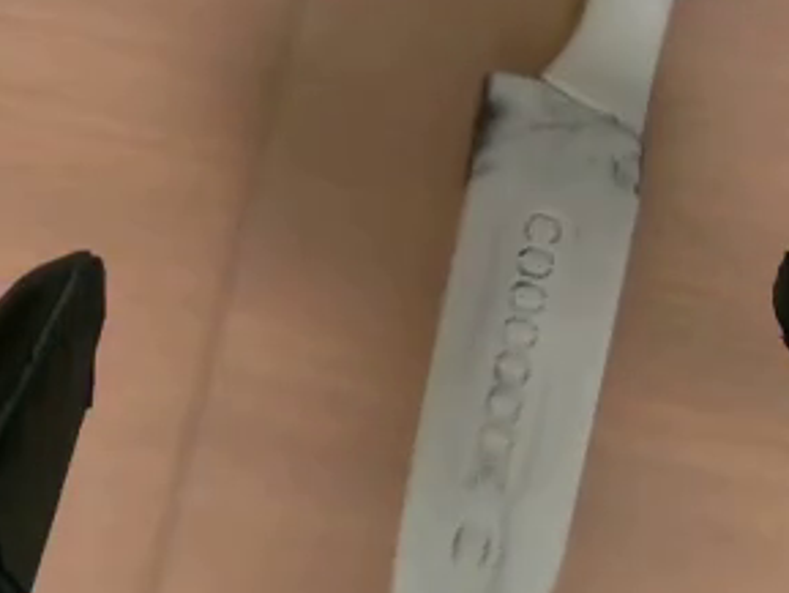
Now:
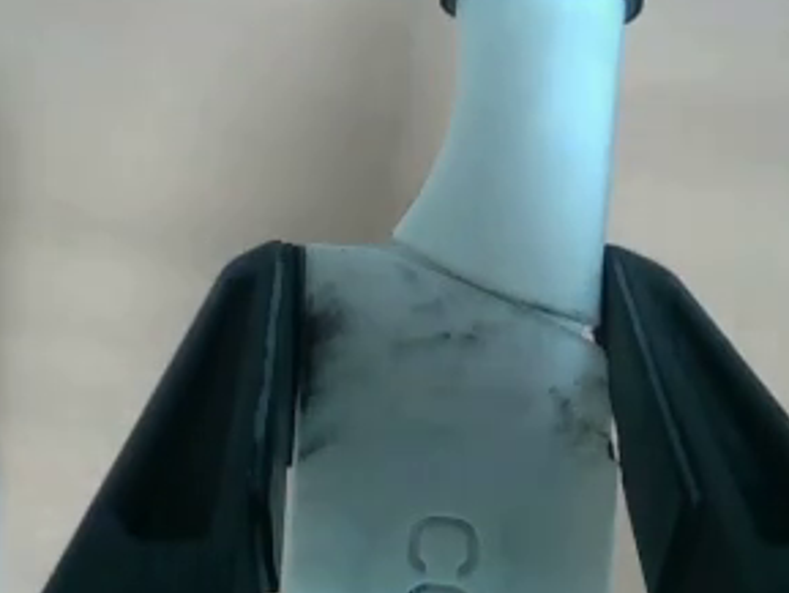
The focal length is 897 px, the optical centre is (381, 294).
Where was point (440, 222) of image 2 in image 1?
moved
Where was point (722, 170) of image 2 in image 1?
out of view
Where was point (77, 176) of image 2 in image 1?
out of view
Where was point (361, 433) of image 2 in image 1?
moved
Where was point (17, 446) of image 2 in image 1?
out of view
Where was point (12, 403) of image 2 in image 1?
out of view
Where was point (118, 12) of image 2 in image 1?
out of view
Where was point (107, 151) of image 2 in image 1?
out of view
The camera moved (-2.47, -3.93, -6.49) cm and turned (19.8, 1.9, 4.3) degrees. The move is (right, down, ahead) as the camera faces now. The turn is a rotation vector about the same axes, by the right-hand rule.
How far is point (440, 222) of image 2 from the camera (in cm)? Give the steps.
Same point in image 1: it moved, so can't triangulate
Depth ≈ 12.9 cm
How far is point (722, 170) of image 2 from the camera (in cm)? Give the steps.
Same point in image 1: out of view, so can't triangulate
Depth ≈ 40.2 cm
